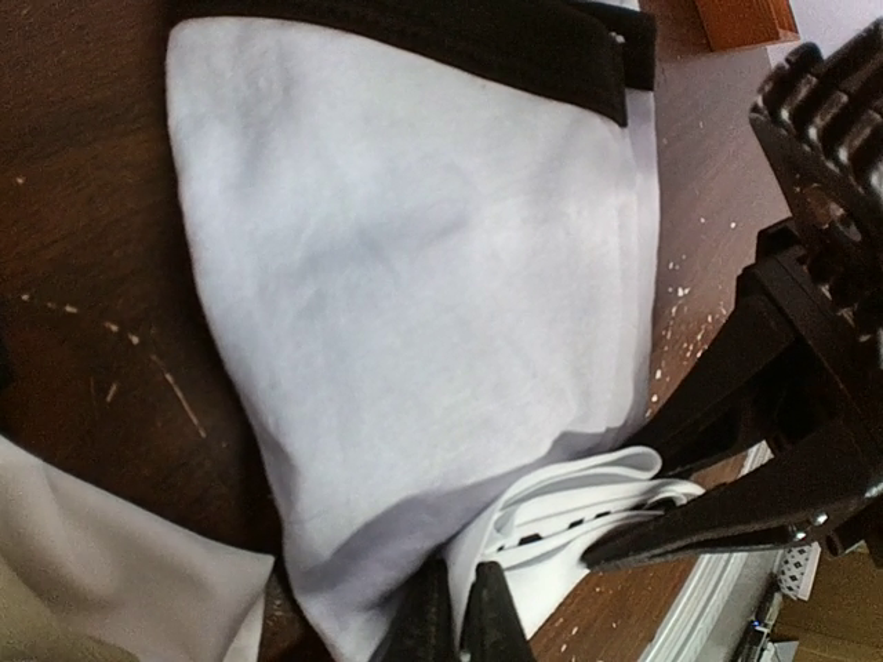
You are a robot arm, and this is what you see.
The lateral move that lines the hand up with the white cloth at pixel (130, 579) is 5 cm left.
